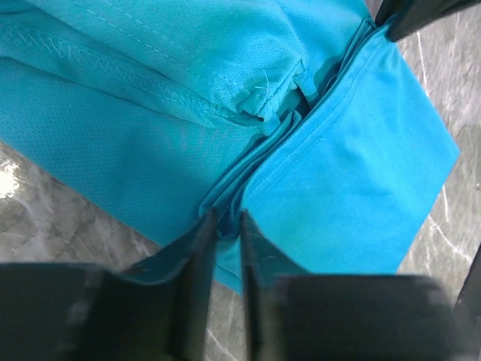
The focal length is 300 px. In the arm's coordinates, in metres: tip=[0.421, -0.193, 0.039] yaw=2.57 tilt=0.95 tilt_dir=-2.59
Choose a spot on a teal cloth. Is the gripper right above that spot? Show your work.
Teal cloth: at (155, 105)
Going straight down, the gripper lands at: (218, 214)
Gap right in the image ≈ -0.033 m
Gap up in the image ≈ 0.054 m
Image right, in the arm's axes = (cos(yaw), sin(yaw)) = (cos(2.57), sin(2.57)) = (-0.841, 0.541)
Image up, in the arm's axes = (-sin(yaw), cos(yaw)) = (-0.541, -0.841)
Move = gap right × image right + gap up × image up = -0.033 × (-0.841, 0.541) + 0.054 × (-0.541, -0.841) = (-0.001, -0.063) m
New position = tip + move = (0.421, -0.193) + (-0.001, -0.063) = (0.420, -0.256) m
Distance to move = √((-0.001)² + (-0.063)²) = 0.063 m
Lined up (within 0.02 m)? 0.063 ≥ 0.02, so no
